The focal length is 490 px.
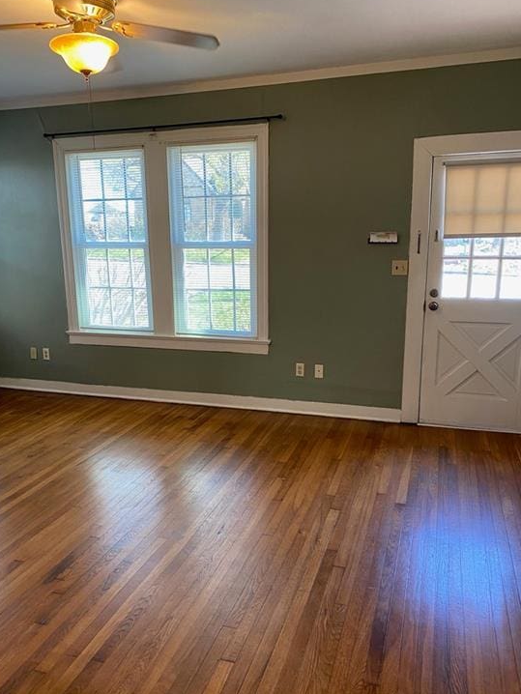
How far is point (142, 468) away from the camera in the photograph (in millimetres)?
3149

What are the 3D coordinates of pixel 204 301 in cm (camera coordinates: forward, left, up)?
(430, 49, 40)

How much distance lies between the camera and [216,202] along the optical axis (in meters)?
4.11

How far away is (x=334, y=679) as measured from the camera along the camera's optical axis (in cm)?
158

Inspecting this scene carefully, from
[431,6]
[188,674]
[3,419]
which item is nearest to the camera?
[188,674]

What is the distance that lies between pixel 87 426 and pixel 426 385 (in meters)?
2.71

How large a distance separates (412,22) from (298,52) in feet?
2.55

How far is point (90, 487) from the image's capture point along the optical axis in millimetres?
2897

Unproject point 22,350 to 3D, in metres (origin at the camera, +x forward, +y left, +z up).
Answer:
(4.91, 2.39, -0.04)

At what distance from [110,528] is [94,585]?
44 cm

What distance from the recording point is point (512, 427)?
146 inches

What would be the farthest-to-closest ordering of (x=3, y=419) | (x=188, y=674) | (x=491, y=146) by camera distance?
(x=3, y=419) > (x=491, y=146) > (x=188, y=674)

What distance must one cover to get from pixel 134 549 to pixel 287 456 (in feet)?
4.29

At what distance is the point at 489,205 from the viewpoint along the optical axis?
349 cm

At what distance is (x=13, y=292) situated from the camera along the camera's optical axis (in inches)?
190

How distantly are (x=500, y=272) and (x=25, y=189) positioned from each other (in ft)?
13.7

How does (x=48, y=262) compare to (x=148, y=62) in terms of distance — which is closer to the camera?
(x=148, y=62)

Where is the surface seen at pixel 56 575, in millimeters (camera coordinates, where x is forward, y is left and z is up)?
(2099, 883, -990)

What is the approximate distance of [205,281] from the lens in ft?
14.0

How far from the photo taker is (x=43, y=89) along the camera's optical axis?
4.09 metres

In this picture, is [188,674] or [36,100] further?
[36,100]

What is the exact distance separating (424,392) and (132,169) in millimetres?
3081

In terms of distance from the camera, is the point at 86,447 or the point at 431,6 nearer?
the point at 431,6
